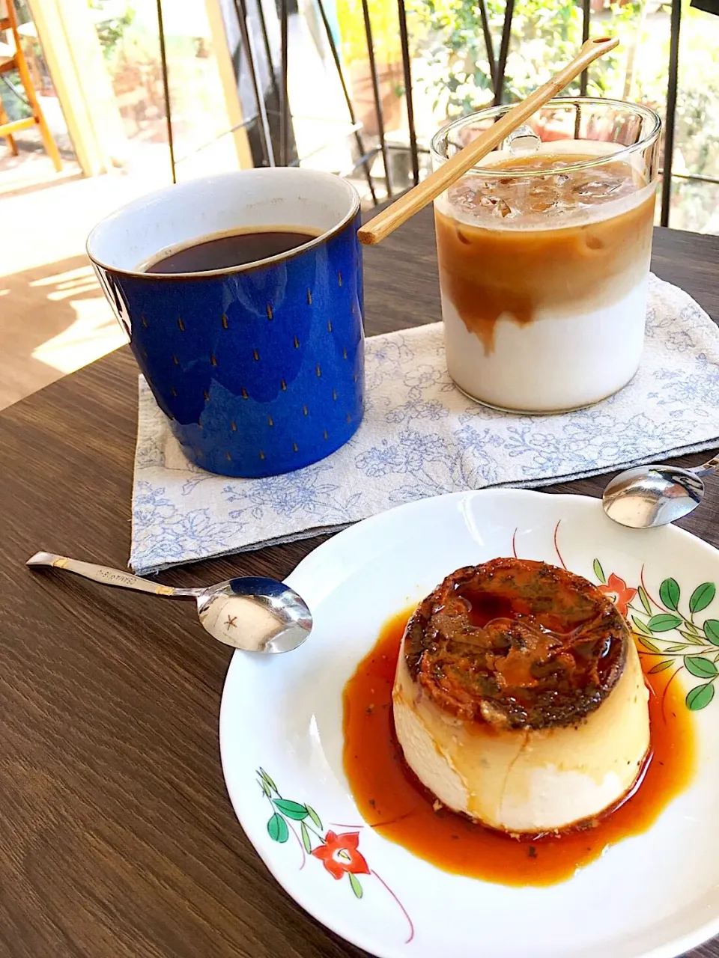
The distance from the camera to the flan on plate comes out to 340 millimeters.
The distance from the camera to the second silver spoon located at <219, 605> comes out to 397 millimeters.
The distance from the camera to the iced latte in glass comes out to 426 millimeters.
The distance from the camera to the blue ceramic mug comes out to 419 millimeters.
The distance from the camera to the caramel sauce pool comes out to 339 millimeters.
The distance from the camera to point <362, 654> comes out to 385 millimeters.
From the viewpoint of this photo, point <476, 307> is 452 millimeters away.
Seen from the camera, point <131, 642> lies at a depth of 407 millimeters.
